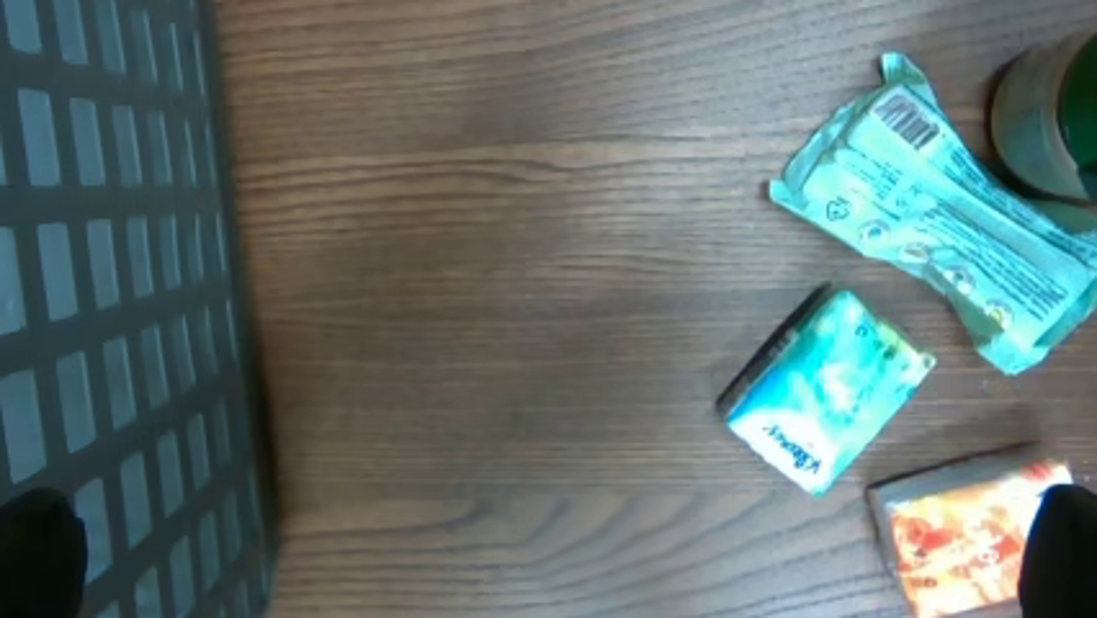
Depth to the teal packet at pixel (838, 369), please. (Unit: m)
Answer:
Around 0.338m
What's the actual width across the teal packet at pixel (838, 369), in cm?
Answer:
Around 7.3cm
